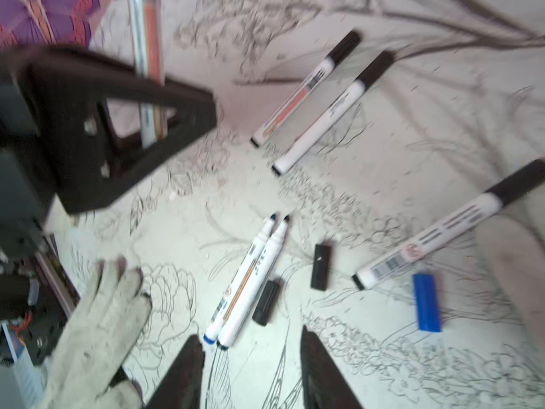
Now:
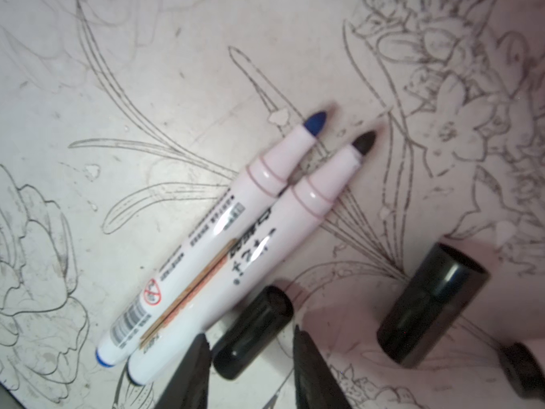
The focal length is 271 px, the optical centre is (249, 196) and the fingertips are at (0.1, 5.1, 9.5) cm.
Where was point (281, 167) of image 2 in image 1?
[265, 232]
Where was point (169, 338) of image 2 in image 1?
[234, 315]
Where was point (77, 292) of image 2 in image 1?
[195, 317]
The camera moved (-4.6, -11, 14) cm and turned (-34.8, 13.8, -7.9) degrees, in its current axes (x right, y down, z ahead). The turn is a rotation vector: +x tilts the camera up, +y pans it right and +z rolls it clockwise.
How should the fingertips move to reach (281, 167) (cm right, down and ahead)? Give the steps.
Match in image 1: (265, 232)
Lens distortion: small, but non-square pixels can throw off triangulation
Depth by eye ≈ 7.7 cm
Right of the camera = (x − centre x) × depth / focal length = (281 − 249) × 7.7 / 271 = 0.9 cm
Down from the camera = (y − centre y) × depth / focal length = (167 − 196) × 7.7 / 271 = -0.8 cm
Offset = (right, down, depth) − fingertips = (0.9, -0.8, 7.7) − (0.1, 5.1, 9.5) = (0.8, -5.9, -1.8) cm
Between the fingers? no
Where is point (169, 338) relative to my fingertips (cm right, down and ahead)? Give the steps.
Match in image 1: (234, 315)
Lens distortion: small
Corrected for the turn = (234, 315) rotated by (34.8, -13.8, 7.9) degrees = (163, 136)
Parallax in y = 136 − 338 = -202 px
Pixels from centre = 136 − 196 = -60 px
Depth = (focal length × move down − pixels from centre × move ahead) / parallax = (271 × (-11) − (-60) × 14) / (-202) = (-2981 − (-840)) / (-202) = -2141 / (-202) = 10.6 cm
Right of the camera ≈ -3.2 cm
Down from the camera ≈ 5.2 cm
Offset = (right, down, depth) − fingertips = (-3.2, 5.2, 10.6) − (0.1, 5.1, 9.5) = (-3.3, 0.1, 1.1) cm
Between the fingers? maybe
